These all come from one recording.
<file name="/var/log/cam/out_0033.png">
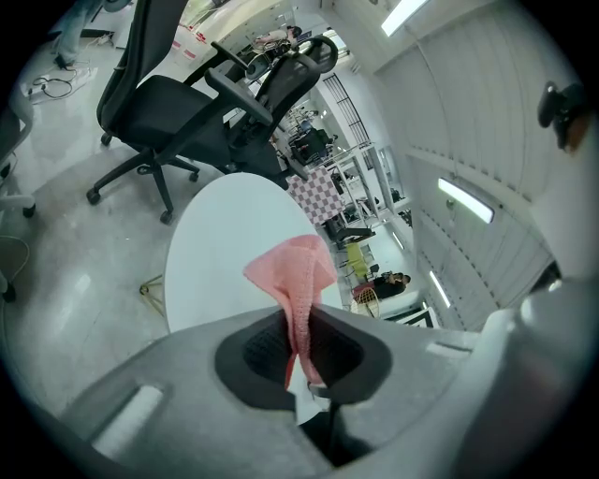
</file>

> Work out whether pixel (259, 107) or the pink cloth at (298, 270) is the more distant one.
pixel (259, 107)
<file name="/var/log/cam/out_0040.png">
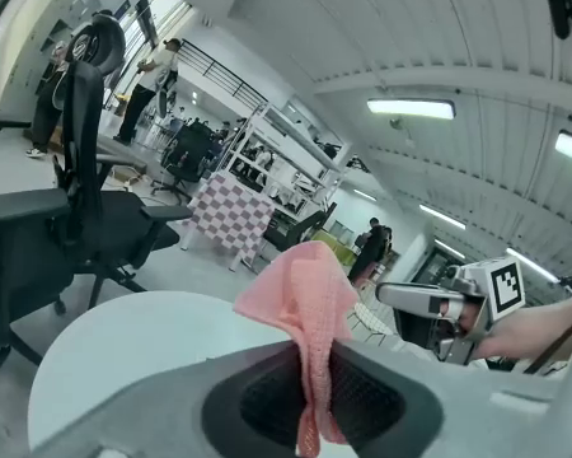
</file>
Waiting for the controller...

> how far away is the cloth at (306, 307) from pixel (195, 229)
approx. 178.6 cm
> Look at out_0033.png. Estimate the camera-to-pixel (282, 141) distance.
approx. 277.0 cm
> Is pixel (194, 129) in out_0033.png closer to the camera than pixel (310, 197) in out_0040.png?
yes
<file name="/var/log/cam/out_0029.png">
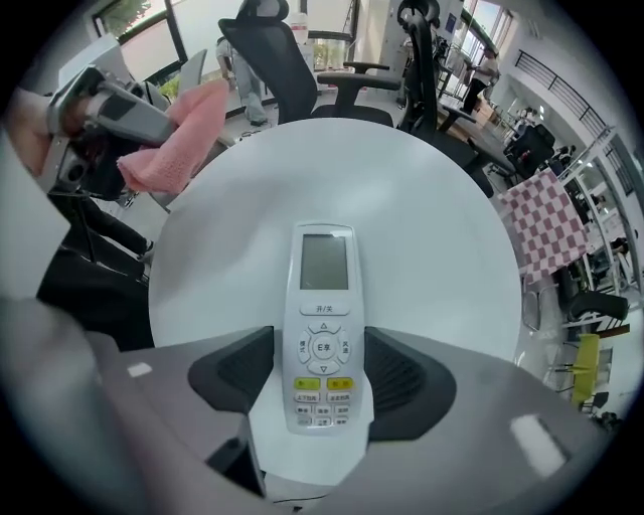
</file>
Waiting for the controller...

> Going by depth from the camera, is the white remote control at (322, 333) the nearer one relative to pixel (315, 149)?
yes
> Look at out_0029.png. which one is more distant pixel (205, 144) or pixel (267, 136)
pixel (267, 136)
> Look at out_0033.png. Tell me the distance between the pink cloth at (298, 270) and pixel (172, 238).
approx. 11.8 cm
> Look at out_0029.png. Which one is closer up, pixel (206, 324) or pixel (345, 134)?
pixel (206, 324)
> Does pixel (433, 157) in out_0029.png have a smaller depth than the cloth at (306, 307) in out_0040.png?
no
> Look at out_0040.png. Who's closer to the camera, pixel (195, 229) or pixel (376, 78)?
pixel (195, 229)
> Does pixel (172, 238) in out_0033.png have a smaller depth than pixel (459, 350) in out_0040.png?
yes
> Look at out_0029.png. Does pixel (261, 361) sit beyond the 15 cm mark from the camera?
no
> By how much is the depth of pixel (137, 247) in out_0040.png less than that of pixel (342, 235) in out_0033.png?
133.5 cm
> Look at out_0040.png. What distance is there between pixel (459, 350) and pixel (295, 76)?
approx. 405.2 cm
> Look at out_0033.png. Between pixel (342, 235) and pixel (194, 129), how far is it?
approx. 203.2 cm
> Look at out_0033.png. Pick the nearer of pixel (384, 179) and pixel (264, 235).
pixel (264, 235)
